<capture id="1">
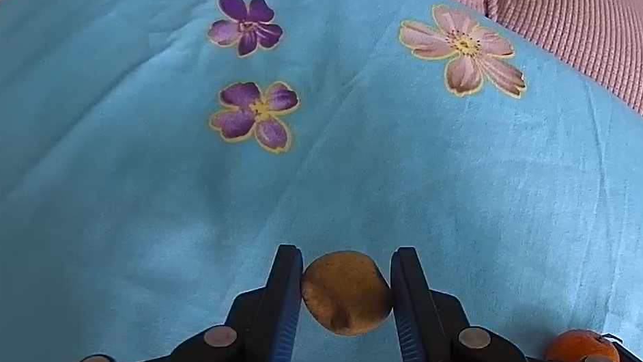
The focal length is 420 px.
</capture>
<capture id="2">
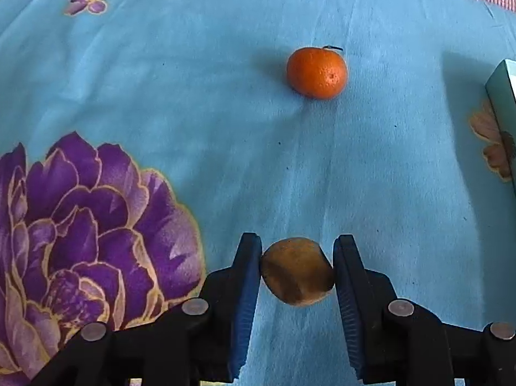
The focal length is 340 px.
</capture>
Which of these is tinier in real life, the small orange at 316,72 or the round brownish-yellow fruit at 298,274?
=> The round brownish-yellow fruit.
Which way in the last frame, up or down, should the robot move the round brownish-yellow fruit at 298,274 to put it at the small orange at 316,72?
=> Up.
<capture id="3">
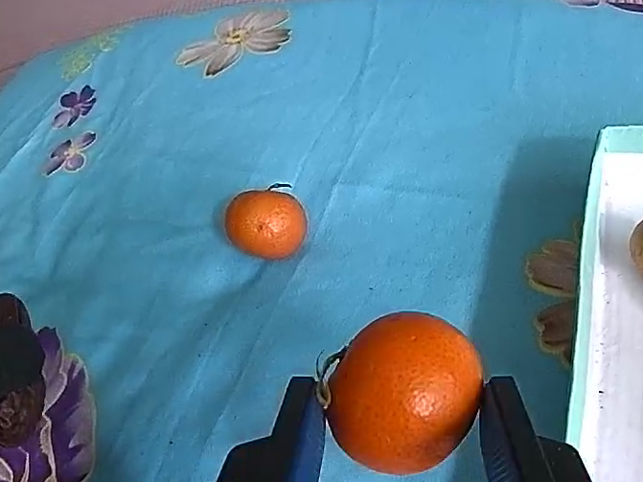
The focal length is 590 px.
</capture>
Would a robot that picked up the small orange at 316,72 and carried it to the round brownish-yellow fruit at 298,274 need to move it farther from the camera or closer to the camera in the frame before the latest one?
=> Closer.
